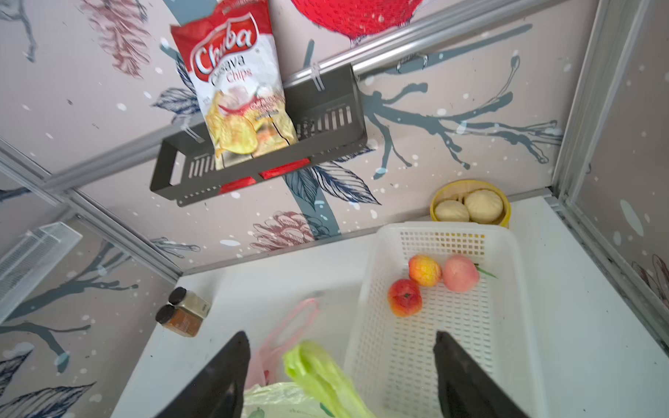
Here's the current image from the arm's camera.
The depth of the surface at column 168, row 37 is 44.2 cm.
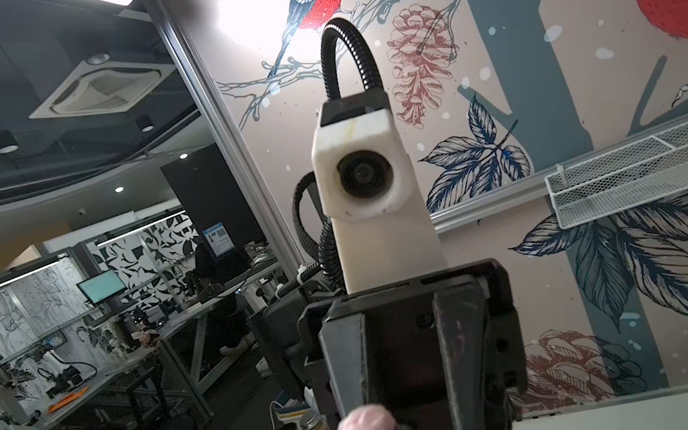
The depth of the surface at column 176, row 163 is 85.0 cm.
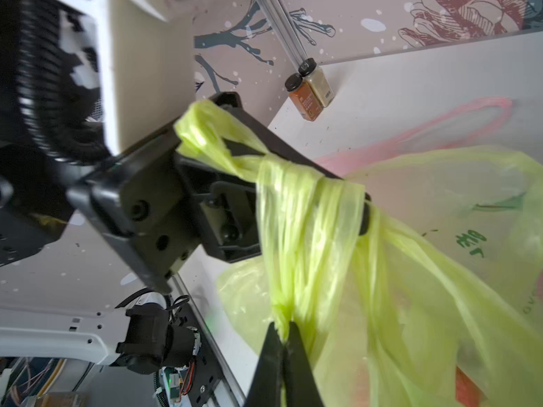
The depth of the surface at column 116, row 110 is 8.6 cm.
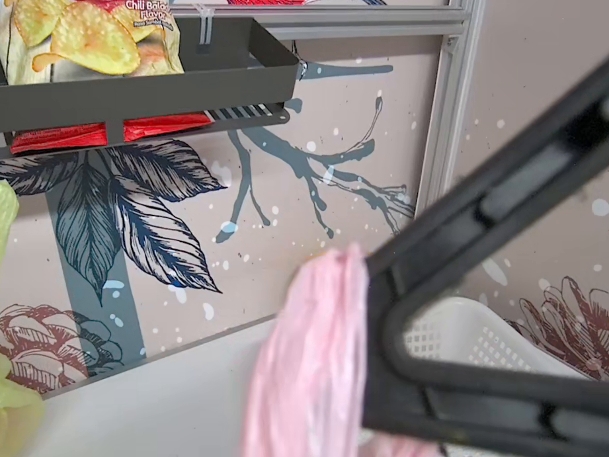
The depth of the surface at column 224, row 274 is 72.0 cm.
